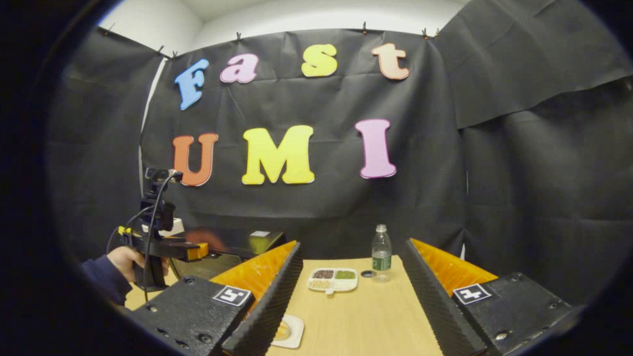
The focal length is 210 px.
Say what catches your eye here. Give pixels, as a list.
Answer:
- dark sleeve [105, 278]

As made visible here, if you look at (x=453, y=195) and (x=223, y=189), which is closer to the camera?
(x=453, y=195)

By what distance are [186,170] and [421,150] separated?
120.2cm

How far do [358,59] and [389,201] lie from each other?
854 mm

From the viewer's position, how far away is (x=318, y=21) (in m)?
0.962

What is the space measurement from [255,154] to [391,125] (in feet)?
2.142

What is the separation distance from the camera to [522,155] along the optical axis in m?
0.416

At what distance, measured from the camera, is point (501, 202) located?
1.753ft

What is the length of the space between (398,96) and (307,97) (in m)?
0.449

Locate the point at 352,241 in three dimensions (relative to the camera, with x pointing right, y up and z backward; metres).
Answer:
(0.154, -0.325, -0.869)

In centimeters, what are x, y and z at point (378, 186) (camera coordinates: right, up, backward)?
(26.9, -4.7, -86.6)

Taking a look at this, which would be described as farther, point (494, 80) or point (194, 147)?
point (194, 147)

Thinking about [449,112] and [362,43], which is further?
[362,43]

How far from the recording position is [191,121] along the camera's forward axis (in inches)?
37.21

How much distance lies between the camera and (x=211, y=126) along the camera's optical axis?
37.07 inches

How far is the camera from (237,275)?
10.0 centimetres

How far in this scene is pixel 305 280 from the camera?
1.946ft

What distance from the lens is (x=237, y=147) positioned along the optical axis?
3.110 feet
